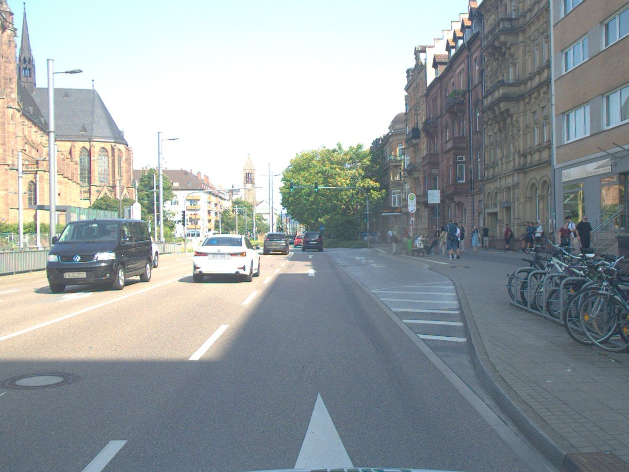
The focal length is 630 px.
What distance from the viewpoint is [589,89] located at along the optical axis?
29.6 m

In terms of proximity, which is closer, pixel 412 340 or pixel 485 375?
pixel 485 375

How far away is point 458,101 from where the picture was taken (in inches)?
2036

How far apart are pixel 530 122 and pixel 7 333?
34.2 metres

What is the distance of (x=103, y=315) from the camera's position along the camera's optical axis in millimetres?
11646

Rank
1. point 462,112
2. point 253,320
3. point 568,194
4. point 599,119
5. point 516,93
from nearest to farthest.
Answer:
point 253,320 < point 599,119 < point 568,194 < point 516,93 < point 462,112

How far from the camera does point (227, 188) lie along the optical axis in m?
57.9

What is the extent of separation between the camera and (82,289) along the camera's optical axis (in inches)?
710

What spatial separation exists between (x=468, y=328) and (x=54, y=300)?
990 cm

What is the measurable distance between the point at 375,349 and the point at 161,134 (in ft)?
139

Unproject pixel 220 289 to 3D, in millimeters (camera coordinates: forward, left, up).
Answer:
(17123, 2527, -1366)

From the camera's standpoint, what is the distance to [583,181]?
99.5 ft

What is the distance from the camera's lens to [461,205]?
179 feet

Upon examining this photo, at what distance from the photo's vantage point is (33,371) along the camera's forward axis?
22.8 feet

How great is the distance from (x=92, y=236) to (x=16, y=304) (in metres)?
5.20

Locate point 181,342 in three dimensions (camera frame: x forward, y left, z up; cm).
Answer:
(890, 185, -141)

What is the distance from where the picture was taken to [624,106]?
27392 millimetres

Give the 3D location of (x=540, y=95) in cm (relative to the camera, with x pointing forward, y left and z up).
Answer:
(3629, -1301, 771)

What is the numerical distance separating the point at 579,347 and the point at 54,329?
7644 millimetres

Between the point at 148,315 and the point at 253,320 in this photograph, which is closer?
the point at 253,320

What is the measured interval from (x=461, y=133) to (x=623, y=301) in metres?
47.9

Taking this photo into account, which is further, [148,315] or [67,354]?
[148,315]

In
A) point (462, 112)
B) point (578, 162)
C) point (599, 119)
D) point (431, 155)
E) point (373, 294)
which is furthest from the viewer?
point (431, 155)
